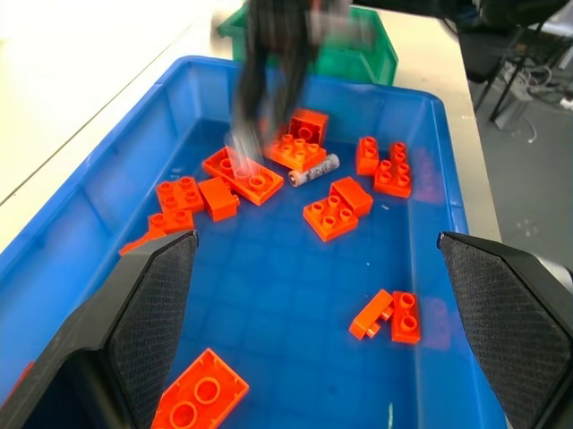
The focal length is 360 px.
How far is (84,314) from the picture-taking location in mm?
62

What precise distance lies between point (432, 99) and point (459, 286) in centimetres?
24.6

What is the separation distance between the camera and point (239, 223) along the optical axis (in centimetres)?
26.7

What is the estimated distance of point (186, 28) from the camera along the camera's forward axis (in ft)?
1.649

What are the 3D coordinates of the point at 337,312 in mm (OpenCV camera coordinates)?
(32, 62, 226)

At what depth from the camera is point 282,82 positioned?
207 millimetres

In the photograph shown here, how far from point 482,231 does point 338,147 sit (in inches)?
5.61

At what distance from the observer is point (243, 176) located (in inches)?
11.12

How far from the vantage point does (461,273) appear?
3.61 inches

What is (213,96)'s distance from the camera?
333 millimetres

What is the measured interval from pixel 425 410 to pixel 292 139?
22.4 cm

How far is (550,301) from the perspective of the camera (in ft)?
0.208

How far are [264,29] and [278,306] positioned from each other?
0.546ft

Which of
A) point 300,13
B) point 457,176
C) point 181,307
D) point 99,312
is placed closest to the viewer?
point 99,312

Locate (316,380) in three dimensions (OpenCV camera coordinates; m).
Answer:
(0.016, 0.094, 0.199)

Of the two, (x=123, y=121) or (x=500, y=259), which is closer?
(x=500, y=259)

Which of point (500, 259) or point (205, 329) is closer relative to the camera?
point (500, 259)

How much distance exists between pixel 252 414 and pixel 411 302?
11.4 centimetres

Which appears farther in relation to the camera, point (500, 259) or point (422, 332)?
point (422, 332)

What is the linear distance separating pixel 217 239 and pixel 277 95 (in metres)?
0.110

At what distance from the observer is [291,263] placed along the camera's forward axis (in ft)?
0.815

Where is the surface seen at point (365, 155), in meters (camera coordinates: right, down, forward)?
(0.067, -0.052, 0.302)

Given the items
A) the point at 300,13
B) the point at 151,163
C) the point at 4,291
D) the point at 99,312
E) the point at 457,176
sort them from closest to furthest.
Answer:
the point at 99,312, the point at 4,291, the point at 300,13, the point at 457,176, the point at 151,163
